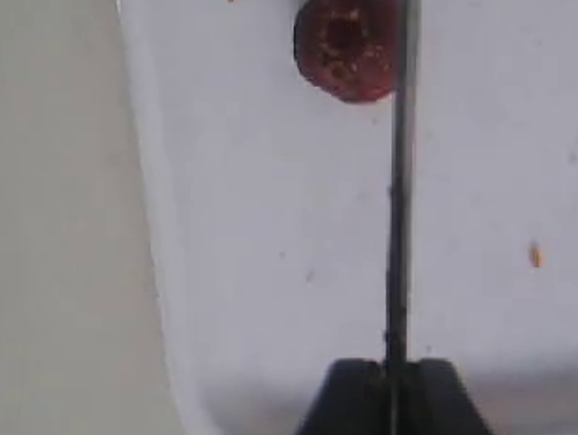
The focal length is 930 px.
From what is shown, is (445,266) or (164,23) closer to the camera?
(445,266)

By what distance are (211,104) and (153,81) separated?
1.6 cm

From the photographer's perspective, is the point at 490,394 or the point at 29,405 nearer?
the point at 490,394

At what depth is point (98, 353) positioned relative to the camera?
0.24 metres

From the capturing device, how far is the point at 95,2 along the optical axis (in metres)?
0.24

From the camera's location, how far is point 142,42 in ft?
0.78

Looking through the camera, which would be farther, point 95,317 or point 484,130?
point 95,317

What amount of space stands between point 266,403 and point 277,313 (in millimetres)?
22

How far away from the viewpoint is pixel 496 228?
0.21m

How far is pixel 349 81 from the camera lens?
0.21 meters

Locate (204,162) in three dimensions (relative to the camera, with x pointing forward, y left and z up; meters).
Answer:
(0.235, 0.021, 0.014)

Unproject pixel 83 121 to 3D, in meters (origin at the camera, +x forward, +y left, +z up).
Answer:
(0.245, 0.052, 0.025)

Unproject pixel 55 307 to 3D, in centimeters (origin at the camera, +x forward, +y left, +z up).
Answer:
(24.7, 5.9, -2.3)

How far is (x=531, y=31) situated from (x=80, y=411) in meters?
0.15

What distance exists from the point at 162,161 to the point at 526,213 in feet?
0.30

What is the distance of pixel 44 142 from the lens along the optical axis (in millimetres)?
248

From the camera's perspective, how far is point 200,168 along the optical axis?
23.6 cm

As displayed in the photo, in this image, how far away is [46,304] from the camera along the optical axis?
24.8 cm

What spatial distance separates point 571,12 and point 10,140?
0.15 metres

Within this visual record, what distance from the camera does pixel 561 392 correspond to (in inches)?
8.22

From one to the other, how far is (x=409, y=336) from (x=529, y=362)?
2.9 centimetres
